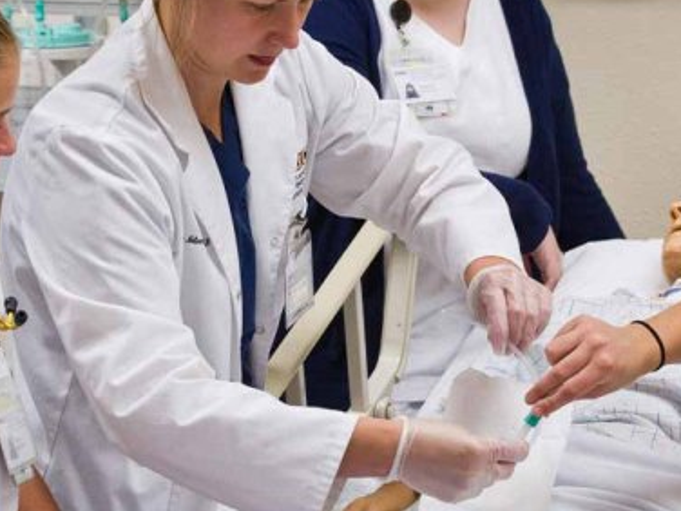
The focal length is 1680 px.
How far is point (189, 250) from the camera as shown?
6.83 ft

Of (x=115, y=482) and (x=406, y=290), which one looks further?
(x=406, y=290)

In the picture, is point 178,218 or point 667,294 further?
point 667,294

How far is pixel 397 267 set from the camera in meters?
2.91

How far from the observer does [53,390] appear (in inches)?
80.6

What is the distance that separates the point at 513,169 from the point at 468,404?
1.45 m

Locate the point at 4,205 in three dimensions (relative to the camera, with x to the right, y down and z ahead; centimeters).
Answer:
(-41, -6, 208)

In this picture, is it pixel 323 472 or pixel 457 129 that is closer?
pixel 323 472

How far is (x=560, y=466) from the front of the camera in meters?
2.30

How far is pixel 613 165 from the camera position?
14.0 ft

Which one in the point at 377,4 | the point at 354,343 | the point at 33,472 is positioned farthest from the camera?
the point at 377,4

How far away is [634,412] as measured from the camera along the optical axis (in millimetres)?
2472

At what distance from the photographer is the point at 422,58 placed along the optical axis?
332 centimetres

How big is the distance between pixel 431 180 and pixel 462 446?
2.27ft

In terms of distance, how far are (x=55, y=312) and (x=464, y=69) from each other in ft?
5.25

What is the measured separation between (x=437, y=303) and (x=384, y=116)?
717 mm

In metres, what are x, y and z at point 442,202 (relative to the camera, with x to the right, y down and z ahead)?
(0.15, -0.08, 2.48)

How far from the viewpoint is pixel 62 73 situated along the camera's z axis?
4138 mm

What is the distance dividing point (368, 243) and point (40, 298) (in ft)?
2.87

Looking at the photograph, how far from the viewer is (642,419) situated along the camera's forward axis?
2462mm

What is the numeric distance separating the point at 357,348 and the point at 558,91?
3.55 ft

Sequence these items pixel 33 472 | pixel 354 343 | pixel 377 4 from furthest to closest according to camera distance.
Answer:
pixel 377 4 → pixel 354 343 → pixel 33 472

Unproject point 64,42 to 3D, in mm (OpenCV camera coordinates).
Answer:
(-665, -512, 4046)
